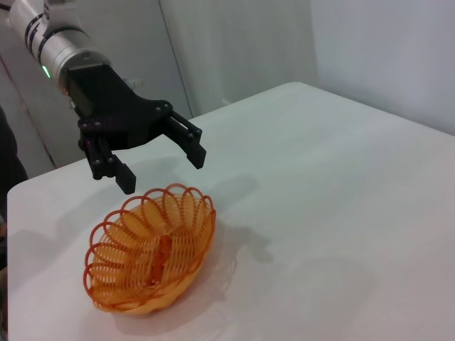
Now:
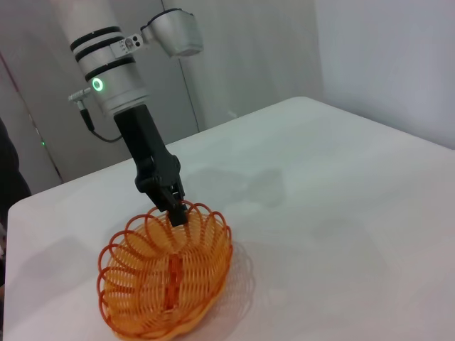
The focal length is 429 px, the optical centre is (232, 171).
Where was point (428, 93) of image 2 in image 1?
[420, 77]
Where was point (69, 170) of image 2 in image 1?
[61, 156]
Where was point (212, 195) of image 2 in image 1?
[208, 177]
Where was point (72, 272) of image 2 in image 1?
[71, 252]
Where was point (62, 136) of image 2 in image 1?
[55, 123]
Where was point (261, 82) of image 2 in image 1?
[255, 68]
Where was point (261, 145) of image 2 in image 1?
[256, 129]
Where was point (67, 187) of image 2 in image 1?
[64, 171]
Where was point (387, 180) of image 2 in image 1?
[379, 162]
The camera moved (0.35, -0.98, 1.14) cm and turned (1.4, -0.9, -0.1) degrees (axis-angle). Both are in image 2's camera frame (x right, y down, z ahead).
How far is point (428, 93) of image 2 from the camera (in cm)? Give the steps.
In image 1: (420, 77)
Lens distortion: small
Without the rotation = (420, 77) rotated by (-1.4, 0.9, 0.1) degrees = (427, 88)
Shift in y = 88 − 93 = -5 px, too small to triangulate
Estimated depth ≈ 65.2 cm
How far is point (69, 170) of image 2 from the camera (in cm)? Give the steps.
In image 1: (61, 156)
Lens distortion: small
Without the rotation = (61, 156) rotated by (-1.4, 0.9, 0.1) degrees = (69, 166)
Shift in y = 166 − 170 = -4 px, too small to triangulate
Estimated depth ≈ 211.1 cm
